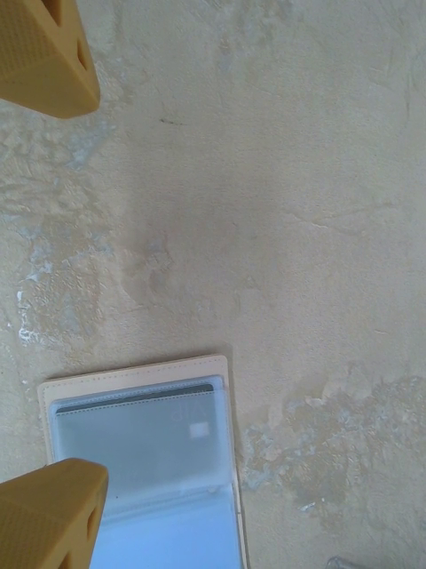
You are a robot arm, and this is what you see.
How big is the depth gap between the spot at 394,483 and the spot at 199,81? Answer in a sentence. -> The front-to-back separation from the spot at 199,81 back to the spot at 394,483 is 3.7 centimetres.
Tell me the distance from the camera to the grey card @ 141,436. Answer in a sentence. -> The distance between the camera and the grey card @ 141,436 comes out to 20.1 centimetres.
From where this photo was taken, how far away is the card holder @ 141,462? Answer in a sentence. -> The scene depth at the card holder @ 141,462 is 20.0 centimetres.
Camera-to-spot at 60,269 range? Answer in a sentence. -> The distance from the camera to the spot at 60,269 is 19.0 centimetres.
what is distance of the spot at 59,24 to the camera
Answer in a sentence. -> In this image, the depth of the spot at 59,24 is roughly 7.0 centimetres.
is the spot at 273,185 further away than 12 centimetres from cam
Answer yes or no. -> Yes
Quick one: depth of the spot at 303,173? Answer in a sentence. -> The camera is separated from the spot at 303,173 by 22.3 centimetres.
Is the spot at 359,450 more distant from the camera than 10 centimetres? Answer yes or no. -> Yes
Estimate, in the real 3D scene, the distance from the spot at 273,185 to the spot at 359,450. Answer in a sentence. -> From the spot at 273,185 to the spot at 359,450 it is 18.8 centimetres.
